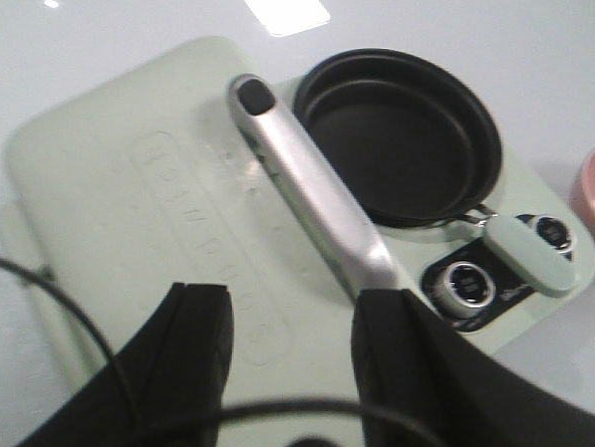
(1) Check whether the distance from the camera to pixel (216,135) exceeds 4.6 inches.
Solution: yes
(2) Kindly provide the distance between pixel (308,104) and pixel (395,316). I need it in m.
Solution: around 0.300 meters
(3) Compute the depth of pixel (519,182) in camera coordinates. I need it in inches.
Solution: around 15.6 inches
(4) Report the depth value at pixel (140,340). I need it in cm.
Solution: around 8.9 centimeters
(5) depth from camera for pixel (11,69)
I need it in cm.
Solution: around 43.7 centimeters
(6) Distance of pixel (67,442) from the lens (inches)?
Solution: around 2.6 inches
